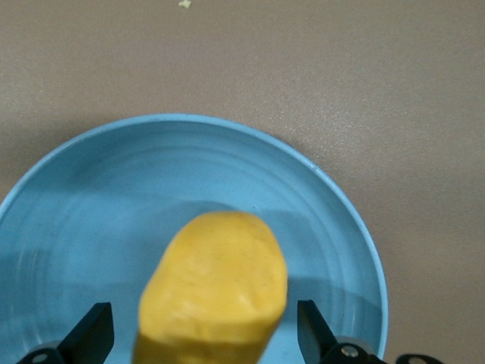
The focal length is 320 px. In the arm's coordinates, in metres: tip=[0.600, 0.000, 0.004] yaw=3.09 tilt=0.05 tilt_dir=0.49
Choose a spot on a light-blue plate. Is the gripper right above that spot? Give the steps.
Light-blue plate: pixel (80, 232)
Spot straight below the gripper: (205, 311)
Offset right in the picture ≈ -0.062 m
Offset up in the picture ≈ 0.043 m
Picture right, in the arm's axes = (cos(yaw), sin(yaw)) = (cos(3.09), sin(3.09)) = (-0.999, 0.052)
Picture up, in the arm's axes = (-sin(yaw), cos(yaw)) = (-0.052, -0.999)
Move = offset right × picture right + offset up × picture up = -0.062 × (-0.999, 0.052) + 0.043 × (-0.052, -0.999) = (0.060, -0.046) m
Goal = tip + move = (0.600, 0.000) + (0.060, -0.046) = (0.660, -0.046) m
Distance to move = √(0.060² + (-0.046)²) = 0.076 m
Lined up (within 0.02 m)? 0.076 ≥ 0.02, so no
